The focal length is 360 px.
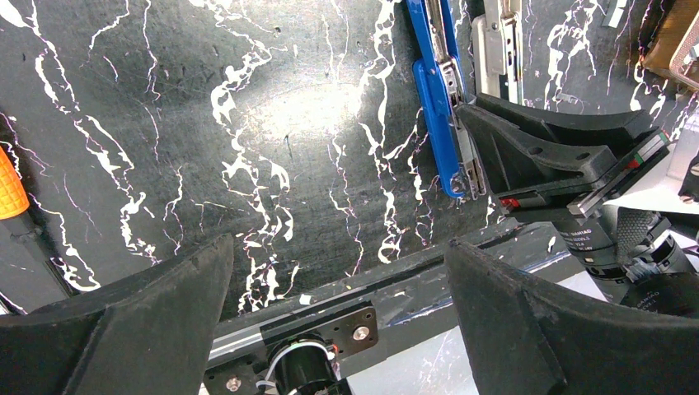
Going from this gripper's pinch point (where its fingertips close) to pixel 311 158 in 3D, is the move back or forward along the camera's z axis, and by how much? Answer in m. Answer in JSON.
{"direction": "forward", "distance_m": 0.159}

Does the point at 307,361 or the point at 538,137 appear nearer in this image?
the point at 538,137

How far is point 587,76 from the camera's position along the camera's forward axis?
0.383m

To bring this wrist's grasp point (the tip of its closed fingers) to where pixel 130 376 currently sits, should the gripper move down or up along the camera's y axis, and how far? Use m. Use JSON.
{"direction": "down", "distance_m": 0.021}

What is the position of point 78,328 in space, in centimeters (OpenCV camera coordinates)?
(-4.7, 2.3, 6.3)

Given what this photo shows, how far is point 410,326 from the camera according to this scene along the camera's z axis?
0.458 m

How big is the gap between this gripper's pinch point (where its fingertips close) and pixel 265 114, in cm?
16.4

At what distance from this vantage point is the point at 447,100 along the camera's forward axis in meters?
0.299

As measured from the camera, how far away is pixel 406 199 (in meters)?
0.367

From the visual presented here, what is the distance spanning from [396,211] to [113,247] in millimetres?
254

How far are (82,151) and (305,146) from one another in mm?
159

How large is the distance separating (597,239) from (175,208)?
308 mm

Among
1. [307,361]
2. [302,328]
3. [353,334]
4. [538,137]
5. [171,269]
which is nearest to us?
[171,269]

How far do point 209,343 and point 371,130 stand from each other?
234 mm

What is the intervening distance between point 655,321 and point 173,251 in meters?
0.310

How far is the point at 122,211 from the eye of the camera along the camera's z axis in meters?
0.270

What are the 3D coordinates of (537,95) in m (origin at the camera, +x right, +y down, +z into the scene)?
(0.203, -0.111, 0.369)

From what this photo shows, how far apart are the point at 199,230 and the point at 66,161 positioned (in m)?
0.103

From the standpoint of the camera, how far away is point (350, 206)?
0.345 m

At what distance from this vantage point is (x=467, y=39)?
313 millimetres

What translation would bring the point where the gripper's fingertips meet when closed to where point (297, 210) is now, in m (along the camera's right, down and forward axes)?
(-0.039, -0.009, 0.176)

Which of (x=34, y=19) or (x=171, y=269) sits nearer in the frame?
(x=171, y=269)

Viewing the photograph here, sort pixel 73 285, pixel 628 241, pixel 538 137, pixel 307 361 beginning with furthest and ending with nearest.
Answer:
pixel 307 361, pixel 73 285, pixel 538 137, pixel 628 241

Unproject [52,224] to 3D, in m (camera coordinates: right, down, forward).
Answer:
(-0.212, 0.017, 0.256)

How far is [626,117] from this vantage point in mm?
214

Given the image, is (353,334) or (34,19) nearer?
(34,19)

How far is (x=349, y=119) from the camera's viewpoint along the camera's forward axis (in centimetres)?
30.5
